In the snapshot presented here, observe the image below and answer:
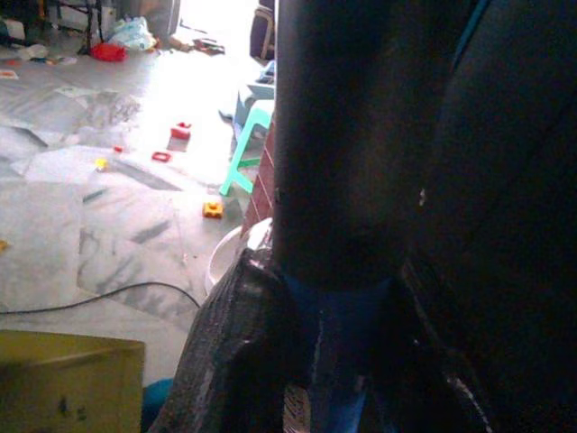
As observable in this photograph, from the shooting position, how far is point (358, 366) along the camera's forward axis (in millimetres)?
74

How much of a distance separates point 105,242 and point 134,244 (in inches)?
3.33

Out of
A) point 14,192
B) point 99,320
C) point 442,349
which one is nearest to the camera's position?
point 442,349

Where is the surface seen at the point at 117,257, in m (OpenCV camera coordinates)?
(-0.521, 0.142, 1.114)

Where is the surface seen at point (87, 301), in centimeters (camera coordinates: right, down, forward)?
(-53.5, 24.1, 97.0)

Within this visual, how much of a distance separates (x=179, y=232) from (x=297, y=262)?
4.171 ft

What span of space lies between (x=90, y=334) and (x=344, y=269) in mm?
1017

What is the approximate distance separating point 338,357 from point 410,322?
0.055 ft

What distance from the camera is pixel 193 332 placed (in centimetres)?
6.3

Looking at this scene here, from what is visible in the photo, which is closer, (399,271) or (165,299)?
(399,271)

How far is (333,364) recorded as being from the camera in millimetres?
72

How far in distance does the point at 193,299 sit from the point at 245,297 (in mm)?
1060

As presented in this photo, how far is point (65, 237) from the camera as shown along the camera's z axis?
112.6 cm

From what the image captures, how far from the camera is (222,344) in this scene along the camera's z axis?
0.057 m

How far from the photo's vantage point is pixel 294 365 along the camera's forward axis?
0.230 feet

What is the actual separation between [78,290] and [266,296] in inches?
43.42

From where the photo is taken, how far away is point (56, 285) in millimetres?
984

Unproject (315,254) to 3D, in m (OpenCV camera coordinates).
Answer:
(0.005, 0.007, 0.062)

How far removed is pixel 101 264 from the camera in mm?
1077

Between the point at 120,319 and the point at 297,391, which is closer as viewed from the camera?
the point at 297,391

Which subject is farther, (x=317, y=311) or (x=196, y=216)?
(x=196, y=216)

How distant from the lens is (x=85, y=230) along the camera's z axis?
1170mm

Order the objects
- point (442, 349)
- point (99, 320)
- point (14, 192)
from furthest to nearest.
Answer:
point (14, 192) > point (99, 320) > point (442, 349)
